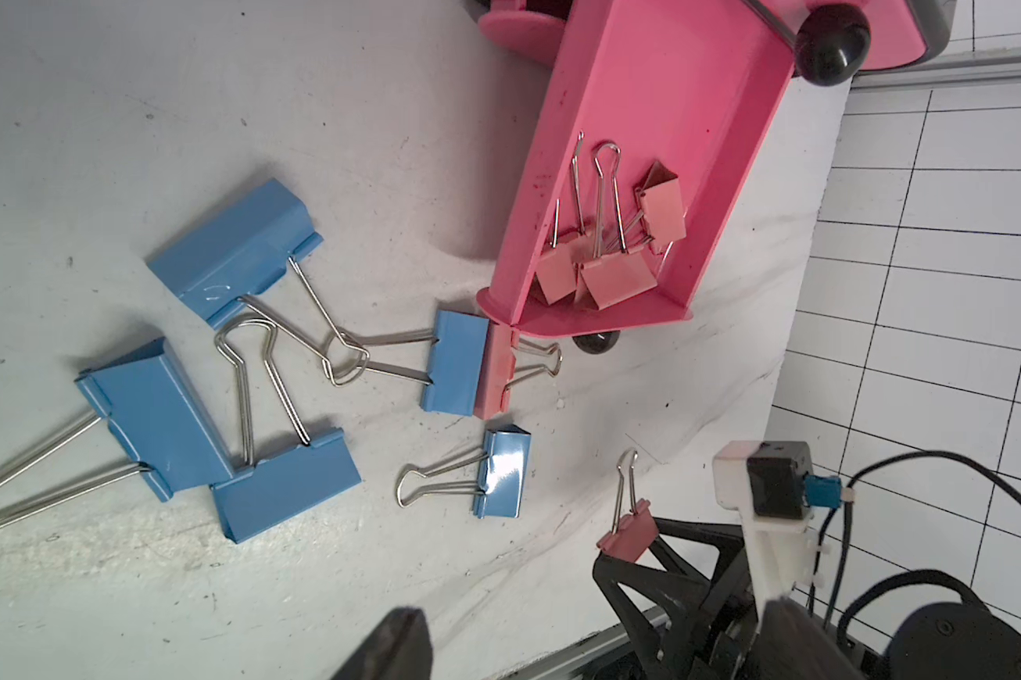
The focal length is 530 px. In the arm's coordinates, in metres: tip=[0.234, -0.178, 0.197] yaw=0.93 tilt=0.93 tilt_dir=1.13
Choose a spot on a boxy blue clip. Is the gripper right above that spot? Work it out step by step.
Boxy blue clip: pixel (222, 264)
Where the gripper would land: (198, 376)
Gap right in the picture ~ 0.011 m
Gap up in the picture ~ 0.041 m
Picture right, in the arm's axes = (cos(yaw), sin(yaw)) = (cos(0.93), sin(0.93)) = (0.598, 0.802)
Picture up, in the arm's axes = (-sin(yaw), cos(yaw)) = (-0.802, 0.598)
Move = gap right * picture right + gap up * picture up = 0.011 * (0.598, 0.802) + 0.041 * (-0.802, 0.598) = (-0.026, 0.033) m
New position = tip + move = (0.234, -0.178) + (-0.026, 0.033) = (0.208, -0.145) m
Distance to move = sqrt((-0.026)**2 + 0.033**2) = 0.042 m
Lined up (within 0.02 m)? 0.042 >= 0.02, so no
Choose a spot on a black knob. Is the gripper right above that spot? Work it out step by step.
Black knob: pixel (832, 46)
Where the gripper would land: (198, 376)
Gap right in the picture ~ 0.199 m
Gap up in the picture ~ 0.115 m
Picture right, in the arm's axes = (cos(yaw), sin(yaw)) = (cos(0.93), sin(0.93)) = (0.598, 0.802)
Picture up, in the arm's axes = (-sin(yaw), cos(yaw)) = (-0.802, 0.598)
Move = gap right * picture right + gap up * picture up = 0.199 * (0.598, 0.802) + 0.115 * (-0.802, 0.598) = (0.027, 0.228) m
New position = tip + move = (0.234, -0.178) + (0.027, 0.228) = (0.261, 0.050) m
Distance to move = sqrt(0.027**2 + 0.228**2) = 0.230 m
Lined up (within 0.02 m)? 0.230 >= 0.02, so no
